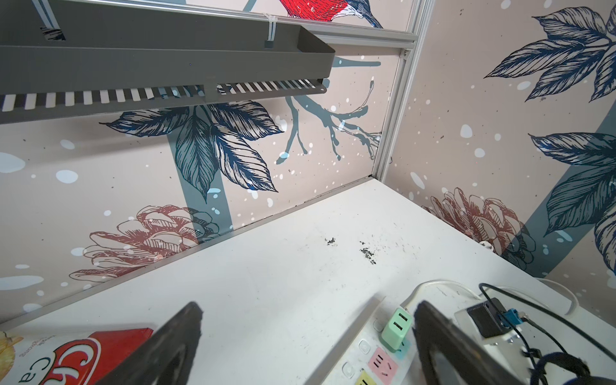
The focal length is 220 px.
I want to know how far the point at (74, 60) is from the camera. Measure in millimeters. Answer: approx. 189 mm
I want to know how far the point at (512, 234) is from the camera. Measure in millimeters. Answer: approx. 555 mm
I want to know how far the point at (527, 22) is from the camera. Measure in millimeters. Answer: approx. 430 mm
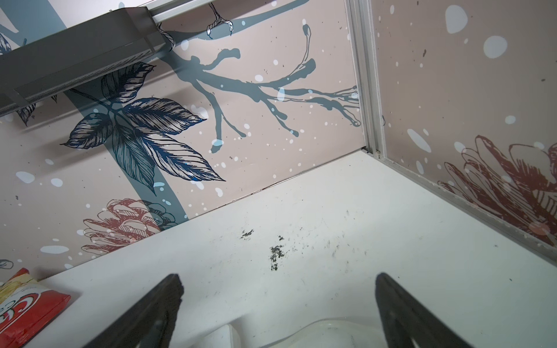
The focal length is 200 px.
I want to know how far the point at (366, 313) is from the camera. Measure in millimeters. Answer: approx. 220 mm
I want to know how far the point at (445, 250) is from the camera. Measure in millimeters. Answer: approx. 246 mm
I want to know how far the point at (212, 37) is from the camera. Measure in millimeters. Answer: approx. 432 mm
